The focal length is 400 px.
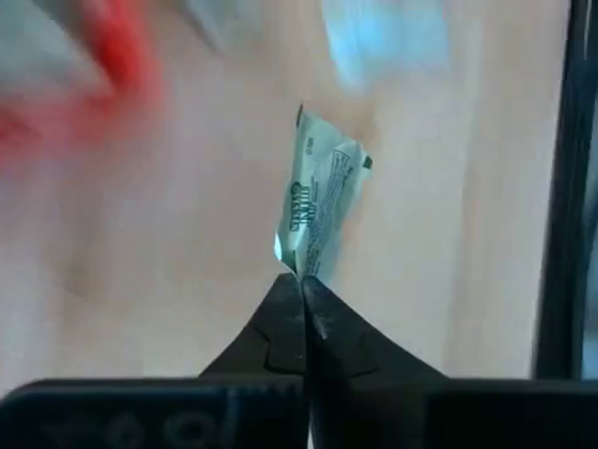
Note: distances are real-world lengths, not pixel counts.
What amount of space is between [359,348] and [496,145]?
0.18 m

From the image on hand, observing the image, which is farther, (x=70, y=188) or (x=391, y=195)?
(x=391, y=195)

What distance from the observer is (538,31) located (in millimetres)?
219

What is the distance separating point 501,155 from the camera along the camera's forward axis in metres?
0.21

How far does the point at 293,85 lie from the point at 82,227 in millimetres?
105

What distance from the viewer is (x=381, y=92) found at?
0.623 feet

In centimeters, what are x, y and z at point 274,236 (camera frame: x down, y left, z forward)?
(0.5, 1.1, 17.2)

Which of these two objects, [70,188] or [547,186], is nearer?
[70,188]

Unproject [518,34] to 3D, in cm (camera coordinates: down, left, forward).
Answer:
(-9.7, -11.2, 21.5)

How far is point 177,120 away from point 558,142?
19.3cm

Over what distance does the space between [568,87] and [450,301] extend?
13.0 cm

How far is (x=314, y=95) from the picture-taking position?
0.18 metres

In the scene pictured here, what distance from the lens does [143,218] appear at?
15.6 cm

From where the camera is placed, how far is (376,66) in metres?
0.19

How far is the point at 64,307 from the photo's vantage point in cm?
14.6

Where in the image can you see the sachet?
[299, 265]

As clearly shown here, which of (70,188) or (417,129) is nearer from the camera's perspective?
(70,188)

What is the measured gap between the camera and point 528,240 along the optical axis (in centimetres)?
21.3
